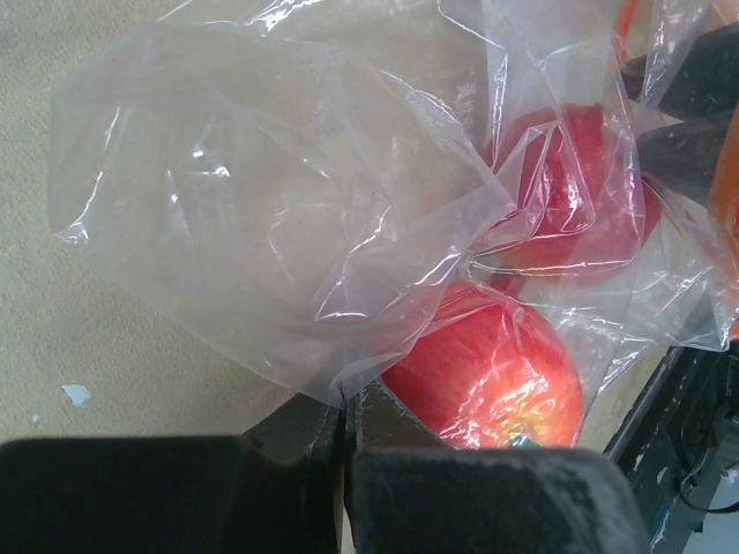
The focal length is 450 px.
larger camera distance the spot at pixel [181, 304] or the spot at pixel [680, 85] = spot at pixel [680, 85]
larger camera distance the spot at pixel [14, 320] or the spot at pixel [265, 199] = spot at pixel [265, 199]
measured depth of the spot at pixel [509, 387] (cm) = 14.4
depth reading for the spot at pixel [288, 346] (cm) = 16.4
estimated 3D distance, the spot at pixel [277, 35] to the spot at pixel [265, 199] (cm) = 6.1
the spot at pixel [277, 35] depth (from camera) (cm) = 16.2
